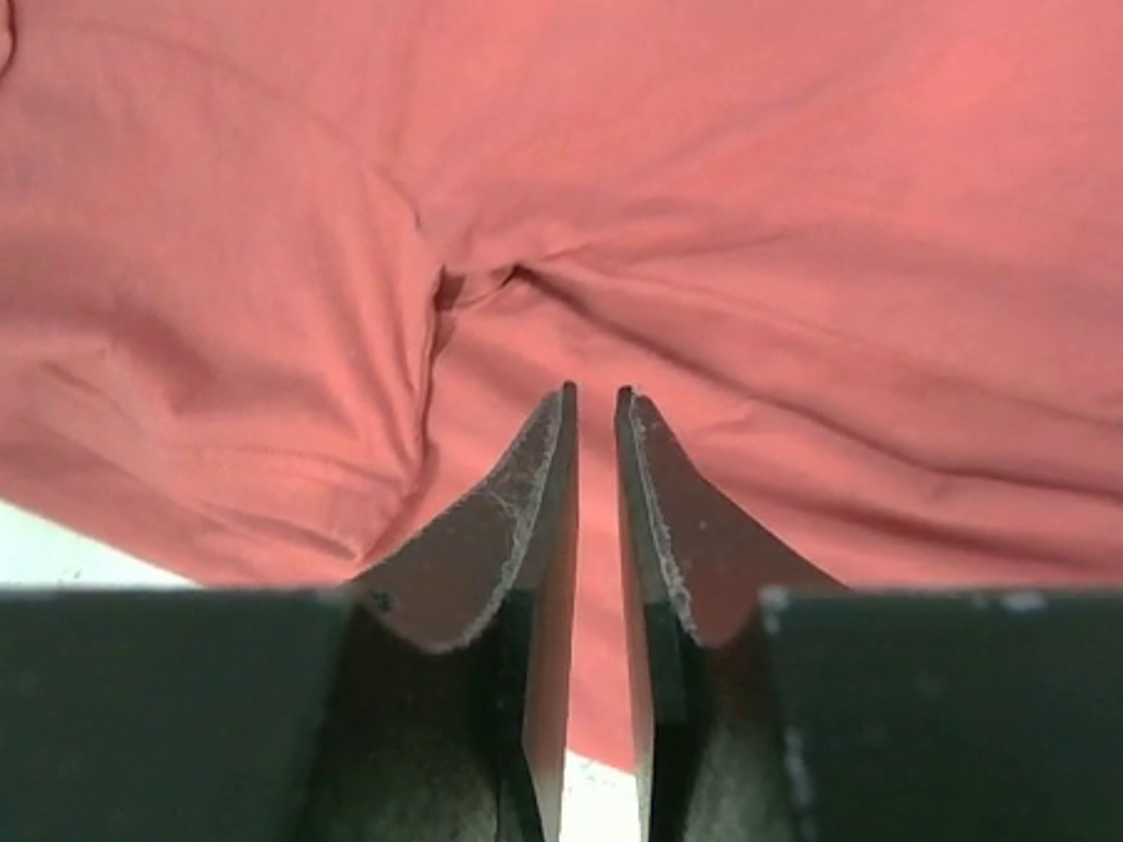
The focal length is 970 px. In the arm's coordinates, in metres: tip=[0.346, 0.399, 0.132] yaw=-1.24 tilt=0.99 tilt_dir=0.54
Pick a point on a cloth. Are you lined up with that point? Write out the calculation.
Cloth: pixel (977, 204)
Going straight down, the gripper lands at: (730, 399)
Offset right in the picture ≈ 0.063 m
Offset up in the picture ≈ 0.047 m
Picture right, in the arm's axes = (cos(yaw), sin(yaw)) = (cos(-1.24), sin(-1.24)) = (0.325, -0.946)
Picture up, in the arm's axes = (-sin(yaw), cos(yaw)) = (0.946, 0.325)
Move = offset right · picture right + offset up · picture up = 0.063 · (0.325, -0.946) + 0.047 · (0.946, 0.325) = (0.065, -0.044) m
New position = tip + move = (0.346, 0.399) + (0.065, -0.044) = (0.411, 0.355) m
Length of the move = √(0.065² + (-0.044)²) = 0.078 m
Lined up (within 0.02 m)? 0.078 ≥ 0.02, so no
